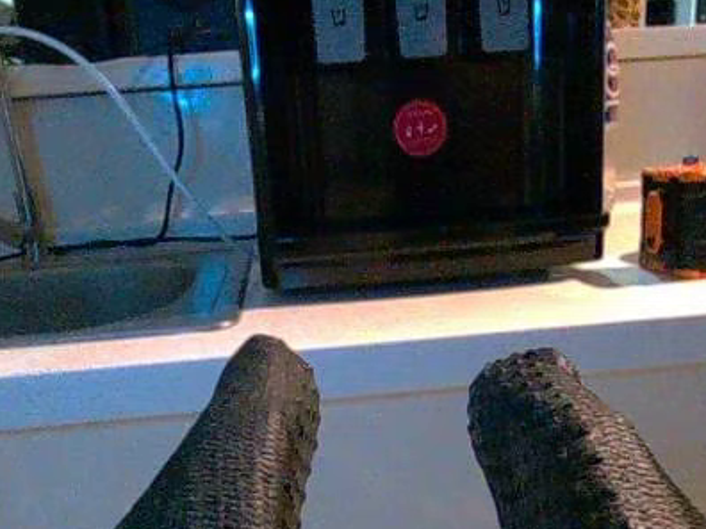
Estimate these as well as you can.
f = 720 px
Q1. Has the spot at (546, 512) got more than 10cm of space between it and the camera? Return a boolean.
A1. false

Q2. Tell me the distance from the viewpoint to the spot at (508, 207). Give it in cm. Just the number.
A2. 59.1

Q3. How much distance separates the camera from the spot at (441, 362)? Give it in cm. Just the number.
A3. 43.4

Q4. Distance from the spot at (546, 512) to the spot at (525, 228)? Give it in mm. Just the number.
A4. 495

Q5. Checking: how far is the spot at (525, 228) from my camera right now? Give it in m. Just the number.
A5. 0.555

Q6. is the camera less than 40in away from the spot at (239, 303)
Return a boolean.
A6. true

